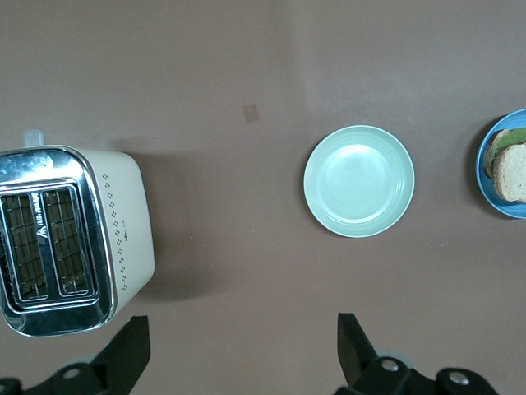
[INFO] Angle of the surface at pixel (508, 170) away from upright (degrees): 85°
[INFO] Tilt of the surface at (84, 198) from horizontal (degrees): 8°
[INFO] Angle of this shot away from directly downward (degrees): 6°
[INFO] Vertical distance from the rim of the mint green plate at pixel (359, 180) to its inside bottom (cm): 1.3 centimetres
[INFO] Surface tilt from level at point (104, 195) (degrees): 87°
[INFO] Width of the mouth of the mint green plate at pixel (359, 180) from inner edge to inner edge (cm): 18.2 centimetres
